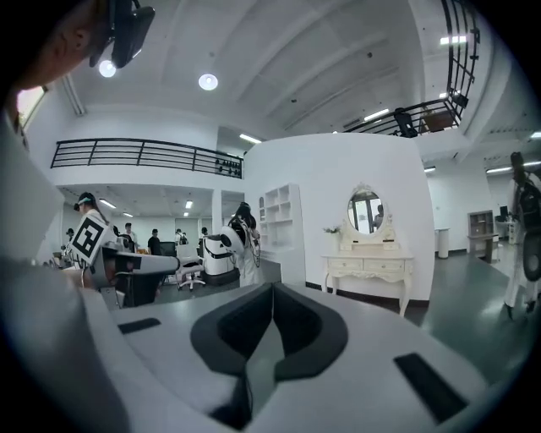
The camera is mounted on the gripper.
**What distance is the dressing table located at (370,264) from the camera at? In centimeters, please. Roughly is fine. Write numbers in words.**
one hundred six centimetres

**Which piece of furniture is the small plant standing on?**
The small plant is on the white dressing table.

**Roughly how far is the spot at (175,158) from the dressing table located at (370,264) in the actual scene? In centimeters, please. Roughly is fine. Write numbers in words.**
four hundred eighty-two centimetres

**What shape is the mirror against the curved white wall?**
The mirror is oval.

**Kindly provide the distance between the spot at (382,154) and the spot at (285,132). In centimeters, please. Roughly is fine. Write numbers in words.**
five hundred eighty centimetres

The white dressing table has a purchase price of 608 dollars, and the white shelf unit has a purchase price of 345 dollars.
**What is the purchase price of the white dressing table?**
The white dressing table's purchase price is 608 dollars.

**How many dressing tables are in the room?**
There is one dressing table.

